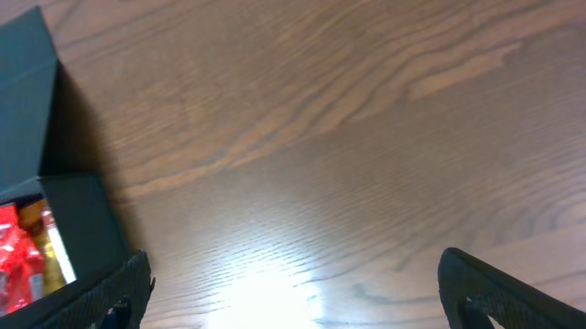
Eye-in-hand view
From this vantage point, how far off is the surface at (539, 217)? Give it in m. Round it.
0.31 m
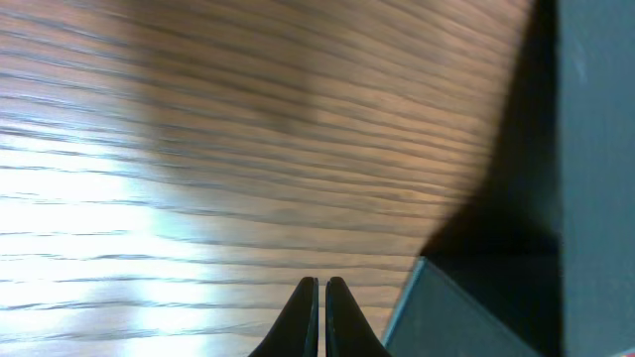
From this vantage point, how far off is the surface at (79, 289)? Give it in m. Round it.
0.12 m
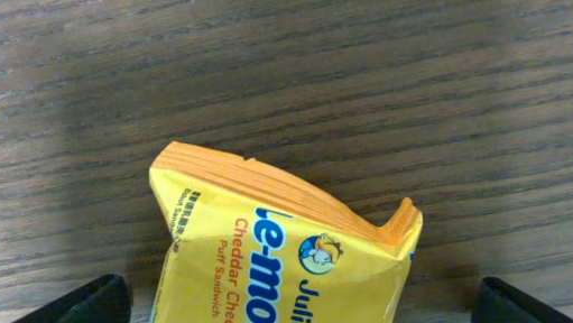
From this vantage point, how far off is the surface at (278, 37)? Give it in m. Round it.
0.09 m
